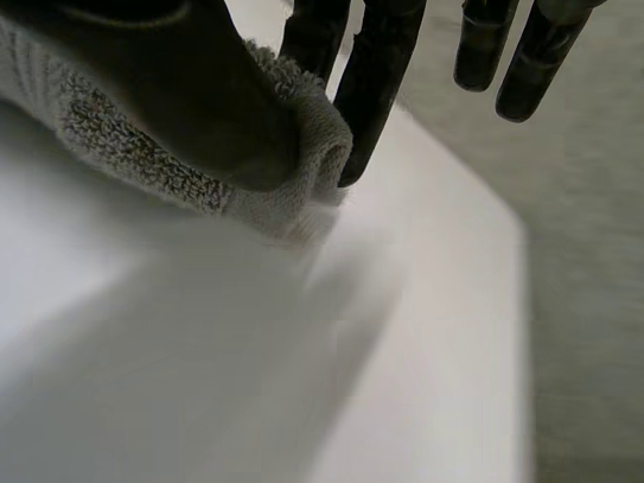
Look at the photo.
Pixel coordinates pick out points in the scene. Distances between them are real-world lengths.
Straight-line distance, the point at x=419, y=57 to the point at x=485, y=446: 45.1 cm.
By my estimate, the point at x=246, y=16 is 47.4 cm from the camera.
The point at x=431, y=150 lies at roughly 54.9 cm from the camera.
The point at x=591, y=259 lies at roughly 58.4 cm from the camera.
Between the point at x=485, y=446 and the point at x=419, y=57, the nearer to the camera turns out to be the point at x=485, y=446.
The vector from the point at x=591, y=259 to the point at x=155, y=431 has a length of 57.2 cm.
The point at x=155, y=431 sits 18.4 cm from the camera.
